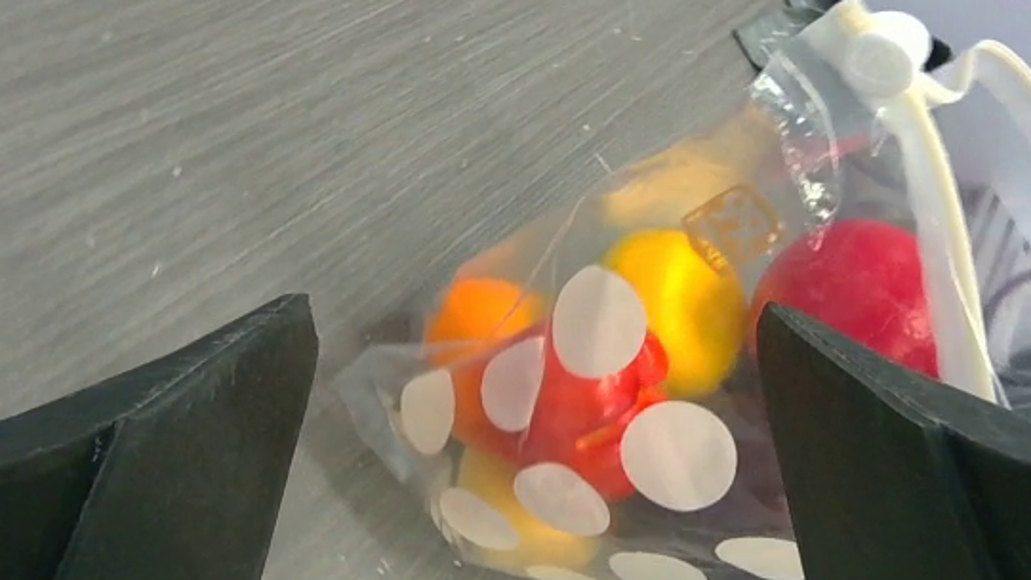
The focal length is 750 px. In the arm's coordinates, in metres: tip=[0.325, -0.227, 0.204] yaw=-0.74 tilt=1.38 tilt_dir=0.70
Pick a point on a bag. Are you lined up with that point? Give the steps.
Bag: at (572, 420)
Spot straight below the gripper: (277, 448)
Gap right in the picture ≈ 0.049 m
Gap up in the picture ≈ -0.006 m (measured parallel to the ground, though from here the point appears above the landing spot)
Picture right, in the arm's axes = (cos(yaw), sin(yaw)) = (cos(-0.74), sin(-0.74)) = (0.738, -0.674)
Picture up, in the arm's axes = (-sin(yaw), cos(yaw)) = (0.674, 0.738)
Move = gap right * picture right + gap up * picture up = 0.049 * (0.738, -0.674) + (-0.006) * (0.674, 0.738) = (0.032, -0.037) m
New position = tip + move = (0.325, -0.227) + (0.032, -0.037) = (0.357, -0.264) m
Distance to move = sqrt(0.032^2 + (-0.037)^2) = 0.049 m
Lined up (within 0.02 m)? 0.049 >= 0.02, so no
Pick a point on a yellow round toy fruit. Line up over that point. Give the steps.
Yellow round toy fruit: at (547, 548)
Spot straight below the gripper: (277, 448)
Gap right in the picture ≈ 0.067 m
Gap up in the picture ≈ -0.038 m
Picture right, in the arm's axes = (cos(yaw), sin(yaw)) = (cos(-0.74), sin(-0.74)) = (0.738, -0.674)
Picture up, in the arm's axes = (-sin(yaw), cos(yaw)) = (0.674, 0.738)
Move = gap right * picture right + gap up * picture up = 0.067 * (0.738, -0.674) + (-0.038) * (0.674, 0.738) = (0.024, -0.073) m
New position = tip + move = (0.325, -0.227) + (0.024, -0.073) = (0.349, -0.300) m
Distance to move = sqrt(0.024^2 + (-0.073)^2) = 0.077 m
Lined up before moving (within 0.02 m)? 0.077 >= 0.02, so no
